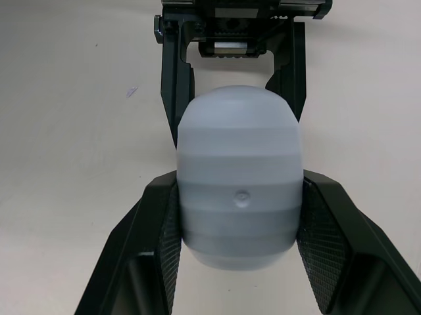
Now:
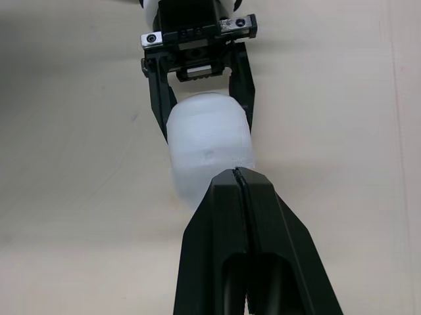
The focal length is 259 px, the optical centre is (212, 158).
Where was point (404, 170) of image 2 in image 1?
out of view
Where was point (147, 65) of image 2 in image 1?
[164, 28]
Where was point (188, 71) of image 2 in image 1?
[216, 45]
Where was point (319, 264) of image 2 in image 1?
on the gripper
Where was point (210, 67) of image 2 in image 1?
[246, 45]
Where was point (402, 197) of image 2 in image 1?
out of view
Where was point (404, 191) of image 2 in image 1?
out of view
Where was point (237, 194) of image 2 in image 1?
on the gripper
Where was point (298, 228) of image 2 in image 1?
on the gripper
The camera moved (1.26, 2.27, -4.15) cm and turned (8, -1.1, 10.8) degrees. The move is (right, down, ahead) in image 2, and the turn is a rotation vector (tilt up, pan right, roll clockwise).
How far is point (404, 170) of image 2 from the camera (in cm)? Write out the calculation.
Same point in image 1: out of view, so can't triangulate
Estimated depth ≈ 24.7 cm
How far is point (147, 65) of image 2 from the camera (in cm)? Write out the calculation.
Same point in image 1: (164, 28)
Lens distortion: small
Corrected for the turn = (164, 28) rotated by (-8, 1.1, -10.8) degrees = (153, 81)
Disparity in y = 81 - 65 = 16 px
Pixels from centre = 81 - 158 = -77 px
Depth = (focal length × move down - pixels from centre × move ahead) / disparity = (259 × 2.27 - (-77) × (-4.15)) / 16 = (587.93 - 319.55) / 16 = 268.38 / 16 = 16.8 cm
